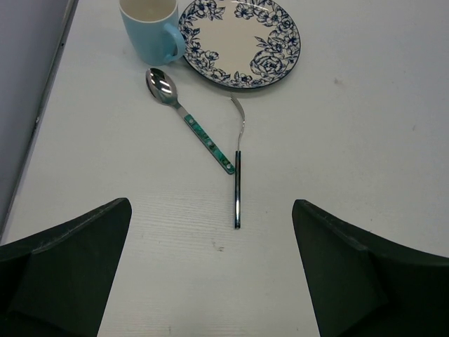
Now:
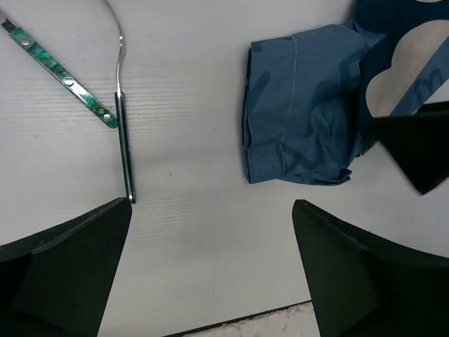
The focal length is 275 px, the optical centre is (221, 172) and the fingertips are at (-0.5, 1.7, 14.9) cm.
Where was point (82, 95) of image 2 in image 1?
[216, 152]
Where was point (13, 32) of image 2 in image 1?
[186, 116]
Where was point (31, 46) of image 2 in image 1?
[193, 123]
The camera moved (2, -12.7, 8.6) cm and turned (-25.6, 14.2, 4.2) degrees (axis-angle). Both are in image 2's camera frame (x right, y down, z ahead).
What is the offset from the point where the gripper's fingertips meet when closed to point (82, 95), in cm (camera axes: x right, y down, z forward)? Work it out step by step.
Same point in image 1: (216, 152)
Lens distortion: small
Corrected for the turn = (216, 152) rotated by (25.6, -14.2, -4.2) degrees = (132, 14)
Disparity in y = 14 - 95 = -81 px
Pixels from centre = 14 - 172 = -158 px
Depth = (focal length * move down - pixels from centre * move ahead) / disparity = (275 * (-12.7) - (-158) * 8.6) / (-81) = (-3492.5 - (-1358.8)) / (-81) = -2133.7 / (-81) = 26.3 cm
Right of the camera ~ -13.5 cm
Down from the camera ~ -7.5 cm
From the fingertips = (right, down, depth) - fingertips = (-13.5, -7.5, 26.3) - (-0.5, 1.7, 14.9) = (-13.0, -9.2, 11.4) cm
If I closed now, would that point be between the fingertips? no
